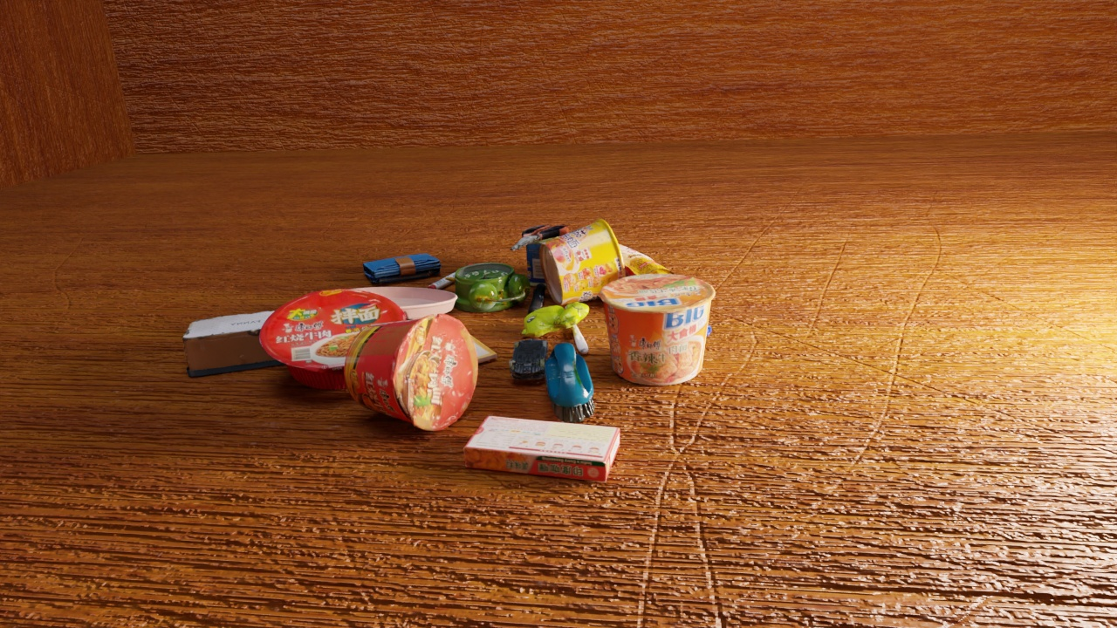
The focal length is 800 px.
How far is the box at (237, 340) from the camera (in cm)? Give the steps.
Edges: (187, 374), (277, 361)
True size across the view ≈ 13.3 cm
Size in the image = √((277 − 187)² + (374 − 361)²) = 91 px
Depth = focal length × true size ÷ size in the image = 800 × 13.3 ÷ 91 = 116.9 cm
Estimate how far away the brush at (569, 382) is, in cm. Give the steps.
Edges: (561, 342), (577, 422)
True size across the view ≈ 10.0 cm
Size in the image = √((577 − 561)² + (422 − 342)²) = 82 px
Depth = focal length × true size ÷ size in the image = 800 × 10.0 ÷ 82 = 97.6 cm
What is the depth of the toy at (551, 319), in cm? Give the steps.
Edges: (523, 327), (589, 308)
True size across the view ≈ 10.4 cm
Size in the image = √((589 − 523)² + (327 − 308)²) = 69 px
Depth = focal length × true size ÷ size in the image = 800 × 10.4 ÷ 69 = 120.6 cm
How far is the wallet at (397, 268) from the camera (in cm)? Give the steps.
Edges: (363, 273), (440, 263)
True size across the view ≈ 14.9 cm
Size in the image = √((440 − 363)² + (273 − 263)²) = 78 px
Depth = focal length × true size ÷ size in the image = 800 × 14.9 ÷ 78 = 152.8 cm
